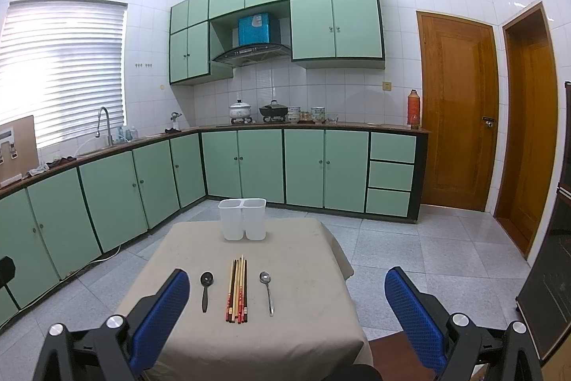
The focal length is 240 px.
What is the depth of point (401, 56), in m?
1.879
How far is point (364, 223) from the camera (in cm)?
198.8
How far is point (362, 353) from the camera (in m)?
0.415
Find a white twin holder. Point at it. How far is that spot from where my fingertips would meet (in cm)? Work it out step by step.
Where the fingertips would meet: pixel (289, 266), depth ≈ 12.9 cm
White twin holder: pixel (241, 215), depth ≈ 76.9 cm
Ahead = object depth − fingertip depth = 76.9 − 12.9 = 64.0 cm
Right of the fingertips ≈ -14.5 cm
Down from the fingertips ≈ 1.4 cm
Distance = √(ahead² + right² + down²) = √(64.0² + (-14.5)² + 1.4²) = 65.6 cm
